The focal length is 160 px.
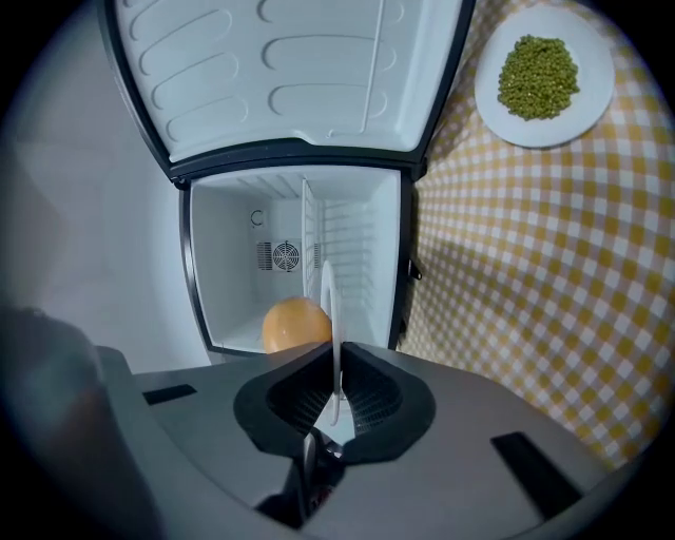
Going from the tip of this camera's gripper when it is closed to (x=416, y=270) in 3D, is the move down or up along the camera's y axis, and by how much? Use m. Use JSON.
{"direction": "up", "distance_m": 0.046}

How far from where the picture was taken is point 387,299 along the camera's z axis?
12.59 inches

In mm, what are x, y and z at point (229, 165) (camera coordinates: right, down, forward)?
(-174, -162, 198)

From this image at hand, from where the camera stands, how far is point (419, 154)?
0.628 ft

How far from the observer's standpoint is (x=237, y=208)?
14.58 inches

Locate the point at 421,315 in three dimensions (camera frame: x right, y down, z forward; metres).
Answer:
(0.156, 0.093, 0.274)

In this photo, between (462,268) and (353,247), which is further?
(353,247)

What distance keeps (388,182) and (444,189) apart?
112 mm

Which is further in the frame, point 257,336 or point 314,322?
point 257,336

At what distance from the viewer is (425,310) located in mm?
260

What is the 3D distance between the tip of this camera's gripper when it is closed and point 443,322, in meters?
0.20

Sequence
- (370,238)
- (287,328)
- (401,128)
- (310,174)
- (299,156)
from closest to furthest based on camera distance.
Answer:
(287,328), (401,128), (299,156), (310,174), (370,238)

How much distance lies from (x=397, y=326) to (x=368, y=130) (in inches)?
13.62

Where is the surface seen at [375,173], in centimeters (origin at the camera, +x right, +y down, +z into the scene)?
(6.6, -16.5, 25.4)

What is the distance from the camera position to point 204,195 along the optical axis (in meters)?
0.25

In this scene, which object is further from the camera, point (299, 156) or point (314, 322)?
point (299, 156)

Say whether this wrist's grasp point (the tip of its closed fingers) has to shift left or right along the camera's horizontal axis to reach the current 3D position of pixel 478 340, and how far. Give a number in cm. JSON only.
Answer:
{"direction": "right", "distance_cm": 17.5}

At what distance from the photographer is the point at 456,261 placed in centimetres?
19.0

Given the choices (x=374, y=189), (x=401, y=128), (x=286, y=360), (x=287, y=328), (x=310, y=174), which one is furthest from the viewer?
(x=374, y=189)

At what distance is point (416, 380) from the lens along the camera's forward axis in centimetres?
5.8

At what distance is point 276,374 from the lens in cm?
6.2

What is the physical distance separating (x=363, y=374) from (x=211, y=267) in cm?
37.7

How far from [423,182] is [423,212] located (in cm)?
5.4

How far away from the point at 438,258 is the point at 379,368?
219 mm

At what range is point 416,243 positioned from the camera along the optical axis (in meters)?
0.29

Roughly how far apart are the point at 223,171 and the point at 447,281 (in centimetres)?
40.4

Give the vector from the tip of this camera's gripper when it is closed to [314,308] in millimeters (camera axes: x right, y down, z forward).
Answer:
(-12, -19, 18)
